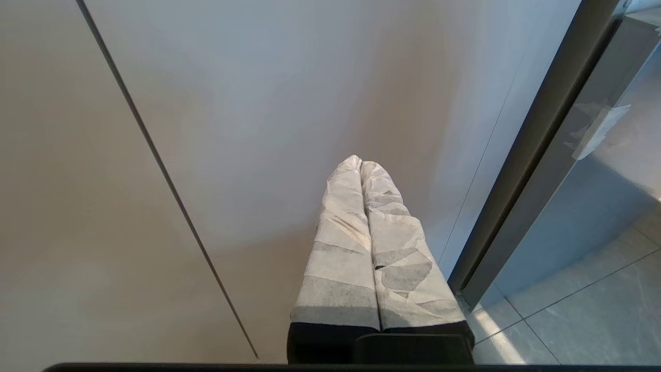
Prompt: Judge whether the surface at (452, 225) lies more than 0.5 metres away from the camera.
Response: yes

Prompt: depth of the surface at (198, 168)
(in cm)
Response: approx. 34.0 centimetres

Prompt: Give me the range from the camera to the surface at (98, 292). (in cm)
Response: approx. 39.5 centimetres

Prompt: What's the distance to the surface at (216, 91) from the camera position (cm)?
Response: approx. 29.6 centimetres

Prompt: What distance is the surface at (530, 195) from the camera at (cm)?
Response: approx. 62.4 centimetres

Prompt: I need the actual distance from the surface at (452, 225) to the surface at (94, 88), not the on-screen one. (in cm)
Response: approx. 63.1 centimetres

